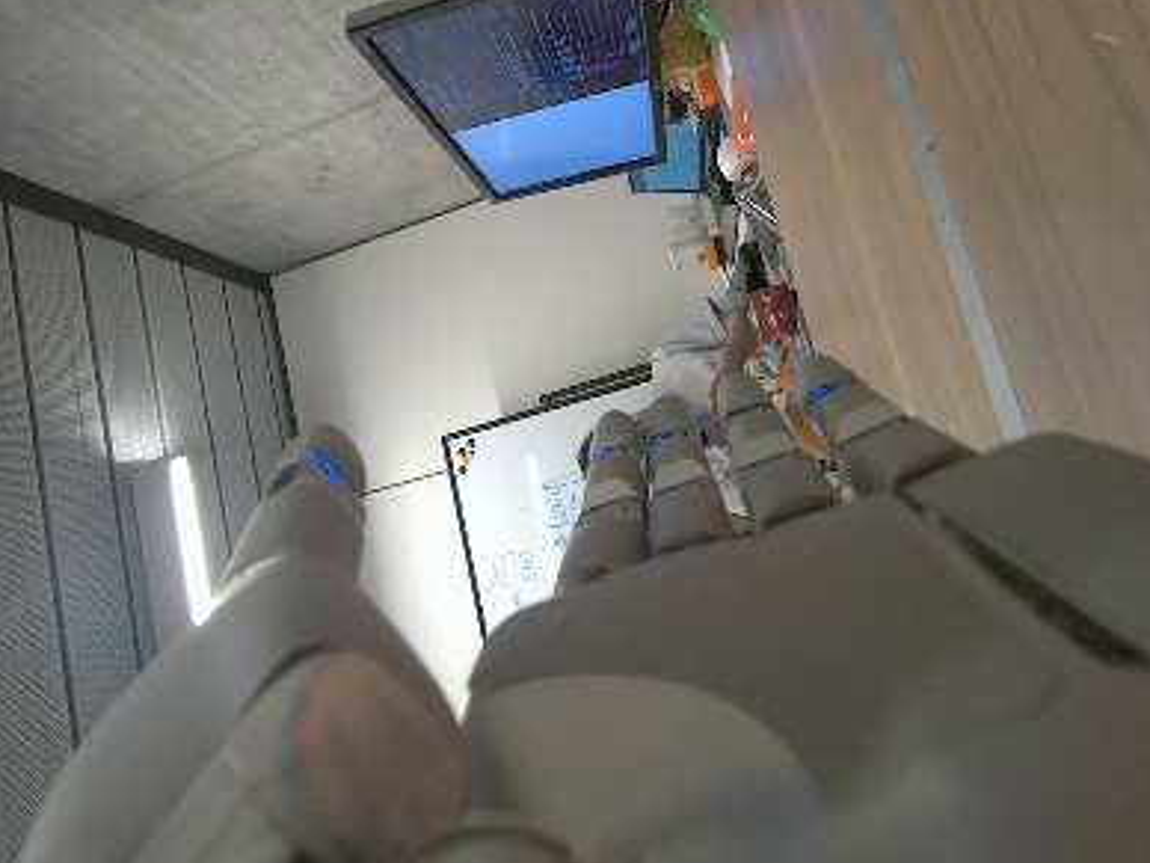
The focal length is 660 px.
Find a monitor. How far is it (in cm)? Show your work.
Position in the image: (526, 69)
Edge pixels: (414, 108), (657, 42)
Span in pixels = sqrt((657 - 414)**2 + (108 - 42)**2) = 252 px
Actual span ~ 36.3 cm
Depth = focal length * actual span / span in pixels = 660 * 36.3 / 252 = 95.1 cm
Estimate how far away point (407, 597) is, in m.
2.35
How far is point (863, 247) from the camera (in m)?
0.34
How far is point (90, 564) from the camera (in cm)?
159.6
